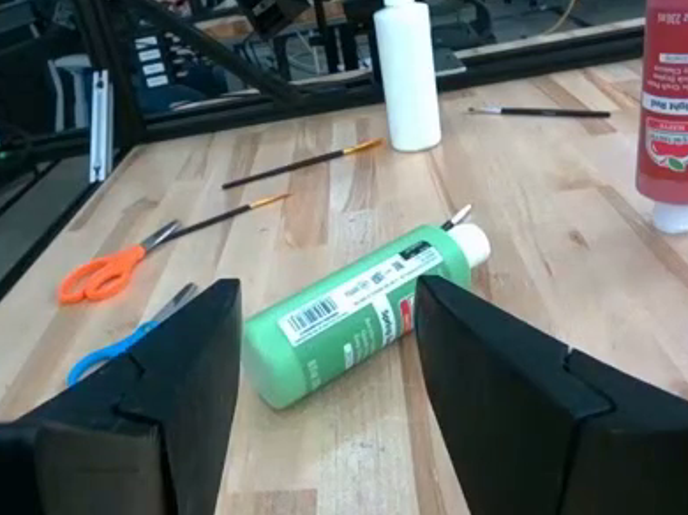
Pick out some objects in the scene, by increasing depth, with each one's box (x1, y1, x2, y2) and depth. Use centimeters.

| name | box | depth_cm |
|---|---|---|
| green paint bottle | [242, 224, 490, 409] | 29.0 |
| orange scissors | [58, 220, 180, 305] | 45.8 |

